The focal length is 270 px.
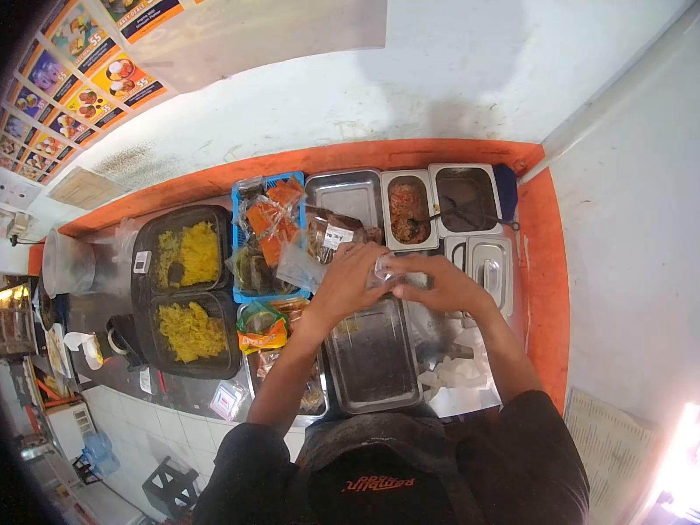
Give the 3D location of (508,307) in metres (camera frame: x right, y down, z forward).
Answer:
(0.338, 0.101, 0.503)

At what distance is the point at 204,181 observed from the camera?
2.037ft

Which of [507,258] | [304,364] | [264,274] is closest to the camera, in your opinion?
[304,364]

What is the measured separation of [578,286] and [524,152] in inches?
13.73

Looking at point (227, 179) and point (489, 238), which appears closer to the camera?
point (489, 238)

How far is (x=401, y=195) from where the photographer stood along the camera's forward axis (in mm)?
599

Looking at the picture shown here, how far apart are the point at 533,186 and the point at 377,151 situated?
40.4 cm

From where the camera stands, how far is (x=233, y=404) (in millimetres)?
639

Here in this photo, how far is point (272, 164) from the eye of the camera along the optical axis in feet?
1.904

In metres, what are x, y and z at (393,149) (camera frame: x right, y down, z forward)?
(0.090, -0.248, 0.549)

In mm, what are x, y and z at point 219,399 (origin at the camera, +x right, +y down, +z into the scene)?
(-389, 391, 640)

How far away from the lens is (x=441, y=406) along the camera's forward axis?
1.879 meters

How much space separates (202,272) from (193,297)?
0.279 feet

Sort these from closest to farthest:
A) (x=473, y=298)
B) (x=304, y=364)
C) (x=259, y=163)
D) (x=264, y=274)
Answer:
(x=473, y=298) → (x=304, y=364) → (x=259, y=163) → (x=264, y=274)

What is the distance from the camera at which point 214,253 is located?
653mm

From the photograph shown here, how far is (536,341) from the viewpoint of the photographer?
0.580 metres

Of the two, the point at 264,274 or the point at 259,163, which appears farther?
the point at 264,274

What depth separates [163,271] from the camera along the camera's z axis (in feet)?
2.236

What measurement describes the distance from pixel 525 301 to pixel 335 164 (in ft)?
2.098

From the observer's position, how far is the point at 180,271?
2.101 ft

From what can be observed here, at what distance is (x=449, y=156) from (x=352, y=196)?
264 millimetres

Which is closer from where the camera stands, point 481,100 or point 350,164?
point 481,100

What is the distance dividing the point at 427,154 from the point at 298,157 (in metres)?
0.295
